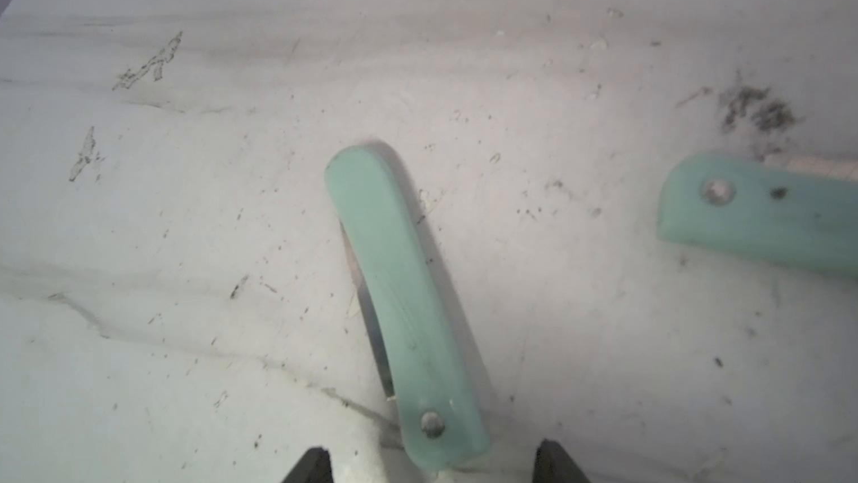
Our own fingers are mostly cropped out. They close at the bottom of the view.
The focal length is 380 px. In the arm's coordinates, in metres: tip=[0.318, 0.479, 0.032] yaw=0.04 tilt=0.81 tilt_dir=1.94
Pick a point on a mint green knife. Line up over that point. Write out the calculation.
Mint green knife: pixel (403, 301)
Spot straight below the gripper: (439, 462)
Offset right in the image ≈ -0.010 m
Offset up in the image ≈ 0.041 m
Image right, in the arm's axes = (cos(yaw), sin(yaw)) = (cos(0.04), sin(0.04)) = (0.999, 0.040)
Image up, in the arm's axes = (-sin(yaw), cos(yaw)) = (-0.040, 0.999)
Move = offset right · image right + offset up · image up = -0.010 · (0.999, 0.040) + 0.041 · (-0.040, 0.999) = (-0.012, 0.041) m
New position = tip + move = (0.318, 0.479) + (-0.012, 0.041) = (0.306, 0.520) m
Length of the move = √((-0.012)² + 0.041²) = 0.043 m
Lined up before the move (within 0.02 m)? 0.043 ≥ 0.02, so no
